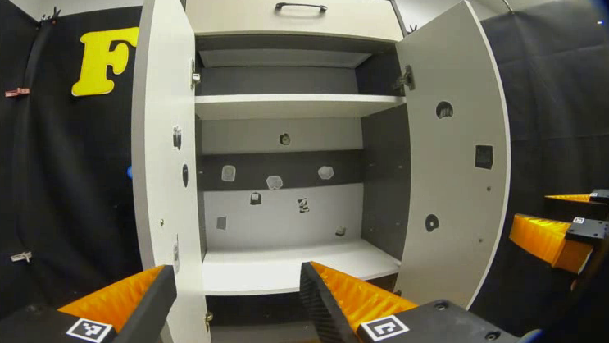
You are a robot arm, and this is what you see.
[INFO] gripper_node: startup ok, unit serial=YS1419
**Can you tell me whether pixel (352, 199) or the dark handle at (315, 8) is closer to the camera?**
the dark handle at (315, 8)

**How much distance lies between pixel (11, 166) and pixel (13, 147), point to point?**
~81 mm

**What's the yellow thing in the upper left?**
A letter F

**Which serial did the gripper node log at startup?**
YS1419

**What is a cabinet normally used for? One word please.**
Storage

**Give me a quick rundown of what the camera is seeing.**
A light-coloured cabinet stands with both doors open, showing mostly bare shelves and small grey and black patches on the back panel and doors. Black fabric hangs on either side, with a yellow letter F on the left. Orange gripper fingers with black-and-white markers show along the bottom edge.

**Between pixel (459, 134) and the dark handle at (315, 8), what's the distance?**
~425 mm

